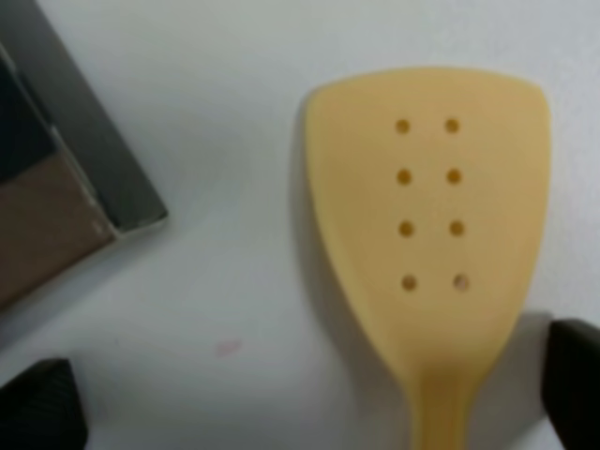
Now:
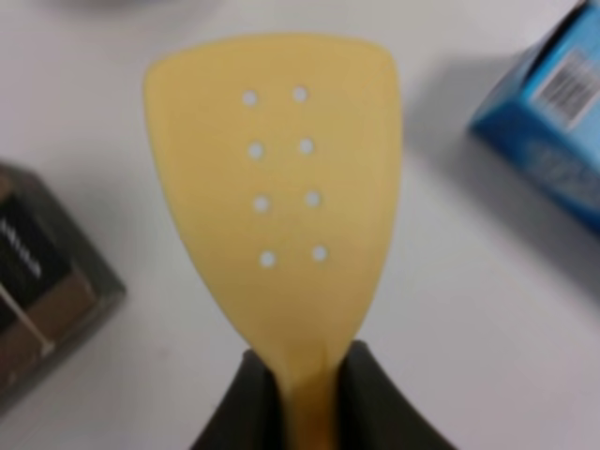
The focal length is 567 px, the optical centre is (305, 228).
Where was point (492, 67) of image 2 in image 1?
out of view
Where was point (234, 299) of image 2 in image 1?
moved
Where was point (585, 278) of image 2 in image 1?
out of view
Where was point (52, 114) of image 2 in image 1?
out of view
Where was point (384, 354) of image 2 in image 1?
out of view
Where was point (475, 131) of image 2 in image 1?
out of view
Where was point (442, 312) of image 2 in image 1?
out of view
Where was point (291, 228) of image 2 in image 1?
moved
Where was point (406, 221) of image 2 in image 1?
out of view
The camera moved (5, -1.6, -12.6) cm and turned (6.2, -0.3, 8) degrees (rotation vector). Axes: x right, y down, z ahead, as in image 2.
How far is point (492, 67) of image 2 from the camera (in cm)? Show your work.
Same point in image 1: out of view, so can't triangulate
Depth ≈ 23.8 cm
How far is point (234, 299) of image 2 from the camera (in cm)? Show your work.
Same point in image 1: it moved, so can't triangulate
Depth ≈ 9.9 cm
